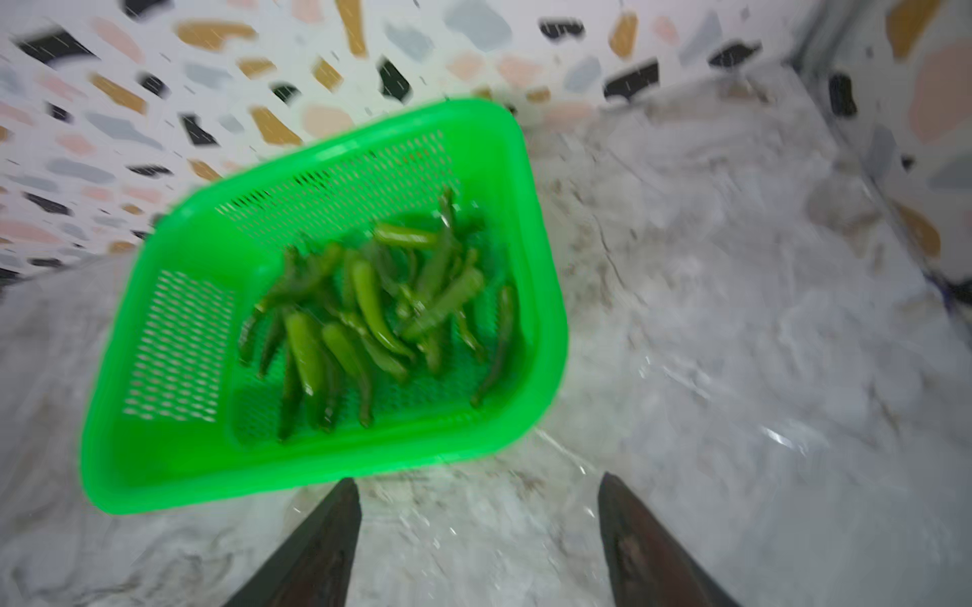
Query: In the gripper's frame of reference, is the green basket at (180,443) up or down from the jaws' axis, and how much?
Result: Shift 15.1 cm down.
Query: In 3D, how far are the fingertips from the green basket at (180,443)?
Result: 34.0 cm in a straight line.
